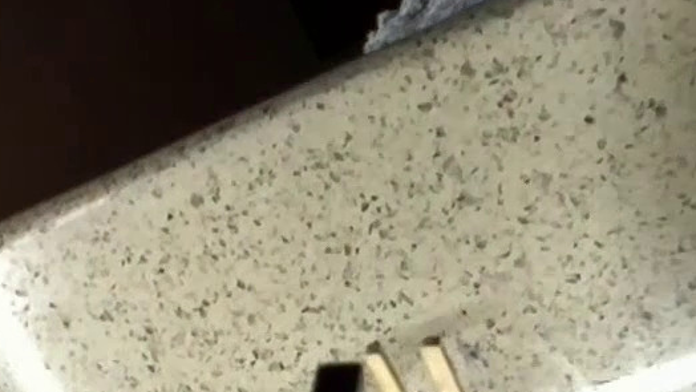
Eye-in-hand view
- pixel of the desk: (527, 206)
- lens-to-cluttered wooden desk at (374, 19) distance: Not in frame
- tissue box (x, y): Can't see any tissue box
